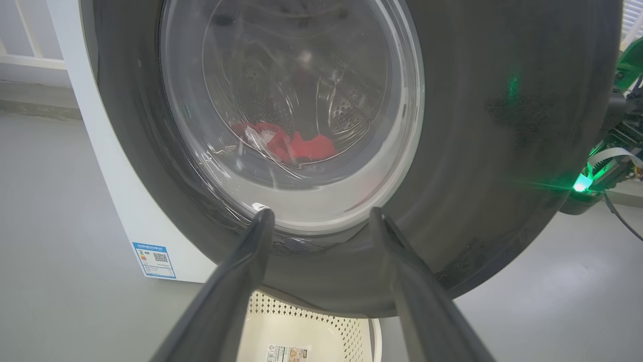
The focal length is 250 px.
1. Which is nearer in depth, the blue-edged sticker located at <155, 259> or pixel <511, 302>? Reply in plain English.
Pretty sure it's the blue-edged sticker located at <155, 259>.
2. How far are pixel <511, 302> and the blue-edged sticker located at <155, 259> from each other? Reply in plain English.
About 89 cm, straight-line.
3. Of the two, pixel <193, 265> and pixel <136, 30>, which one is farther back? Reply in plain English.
The more distant is pixel <193, 265>.
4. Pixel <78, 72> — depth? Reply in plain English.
About 29 cm from the camera.
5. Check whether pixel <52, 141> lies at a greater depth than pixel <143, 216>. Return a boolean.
True
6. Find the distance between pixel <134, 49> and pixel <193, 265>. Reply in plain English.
That's roughly 42 cm.
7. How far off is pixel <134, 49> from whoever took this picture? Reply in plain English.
25 cm.
